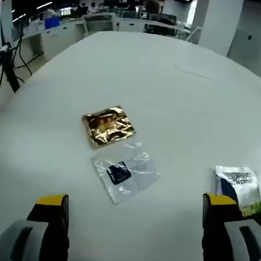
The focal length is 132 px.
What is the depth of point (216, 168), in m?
0.156
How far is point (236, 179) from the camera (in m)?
0.146
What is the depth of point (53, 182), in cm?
12.9
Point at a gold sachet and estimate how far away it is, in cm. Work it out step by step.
Pixel: (108, 125)
Opposite edges: (87, 132), (128, 119)
Apparent span = √((128 - 87)² + (132 - 119)²) = 43 px
True span ≈ 6.2 cm
Distance from the camera = focal length × true span / apparent span = 132 × 6.2 / 43 = 19.0 cm
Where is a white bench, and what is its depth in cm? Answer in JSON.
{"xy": [183, 93], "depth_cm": 25.6}
